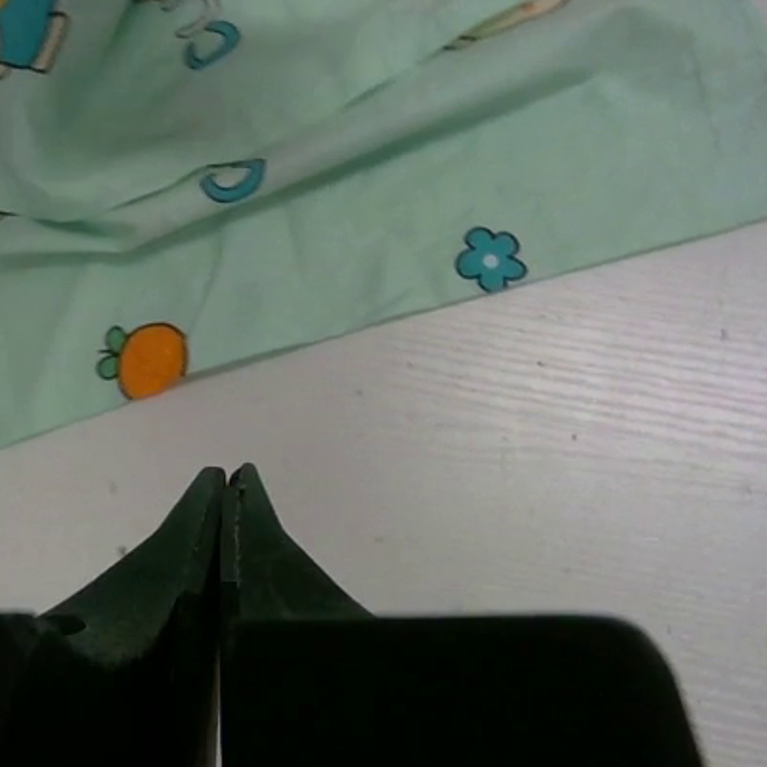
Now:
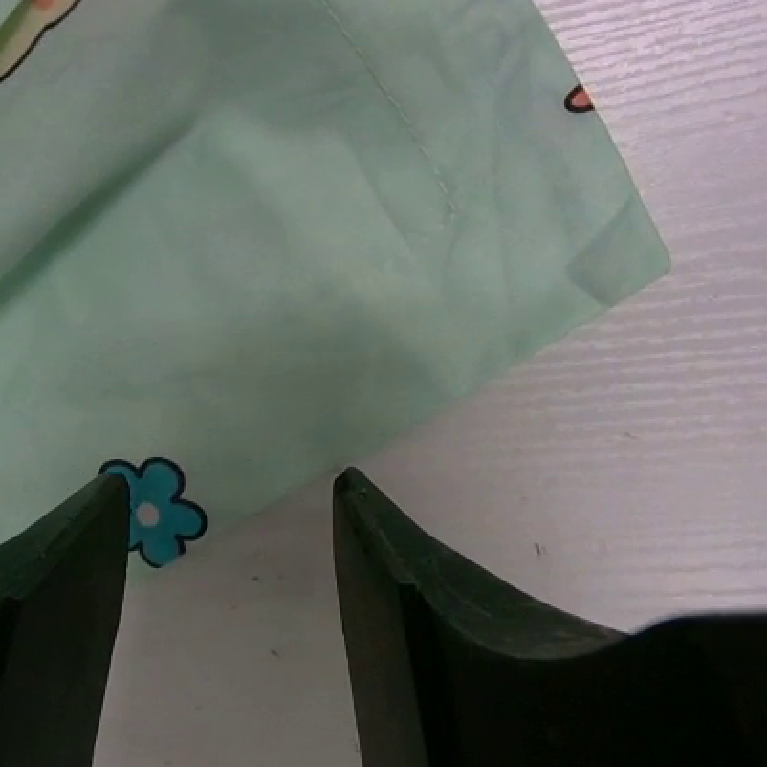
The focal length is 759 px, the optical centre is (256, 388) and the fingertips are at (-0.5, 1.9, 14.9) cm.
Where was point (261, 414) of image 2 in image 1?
[578, 221]
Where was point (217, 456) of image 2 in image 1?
[543, 239]
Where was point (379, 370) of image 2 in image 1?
[657, 214]
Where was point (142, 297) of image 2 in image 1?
[529, 150]
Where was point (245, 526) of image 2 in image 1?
[548, 281]
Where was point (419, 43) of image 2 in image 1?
[725, 65]
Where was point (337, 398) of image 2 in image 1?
[627, 223]
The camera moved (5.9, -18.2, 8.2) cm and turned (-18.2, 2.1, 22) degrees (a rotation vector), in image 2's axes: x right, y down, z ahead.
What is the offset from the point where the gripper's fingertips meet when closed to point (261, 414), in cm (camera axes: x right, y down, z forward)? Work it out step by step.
Same point in image 1: (578, 221)
Lens distortion: small
Corrected for the turn = (578, 221) rotated by (18.2, -2.1, -22) degrees = (447, -178)
Disparity in y = -178 - 414 = -592 px
Pixels from centre = -178 - 388 = -566 px
Depth = (focal length · move down - pixels from centre · move ahead) / disparity = (759 · (-18.2) - (-566) · 8.2) / (-592) = (-13813.8 - (-4641.2)) / (-592) = -9172.6 / (-592) = 15.5 cm
Right of the camera = (x - centre x) · depth / focal length = (261 - 256) · 15.5 / 759 = 0.1 cm
Down from the camera = (y - centre y) · depth / focal length = (414 - 388) · 15.5 / 759 = 0.5 cm
From the fingertips = (right, down, depth) - fingertips = (0.1, 0.5, 15.5) - (-0.5, 1.9, 14.9) = (0.6, -1.4, 0.6) cm
Between the fingers? maybe
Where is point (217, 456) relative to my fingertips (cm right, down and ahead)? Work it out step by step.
Same point in image 1: (543, 239)
Lens distortion: small
Corrected for the turn = (543, 239) rotated by (18.2, -2.1, -22) degrees = (415, -140)
Disparity in y = -140 - 456 = -596 px
Pixels from centre = -140 - 388 = -528 px
Depth = (focal length · move down - pixels from centre · move ahead) / disparity = (759 · (-18.2) - (-528) · 8.2) / (-596) = (-13813.8 - (-4329.6)) / (-596) = -9484.2 / (-596) = 15.9 cm
Right of the camera = (x - centre x) · depth / focal length = (217 - 256) · 15.9 / 759 = -0.8 cm
Down from the camera = (y - centre y) · depth / focal length = (456 - 388) · 15.9 / 759 = 1.4 cm
From the fingertips = (right, down, depth) - fingertips = (-0.8, 1.4, 15.9) - (-0.5, 1.9, 14.9) = (-0.3, -0.5, 1.0) cm
Between the fingers? maybe
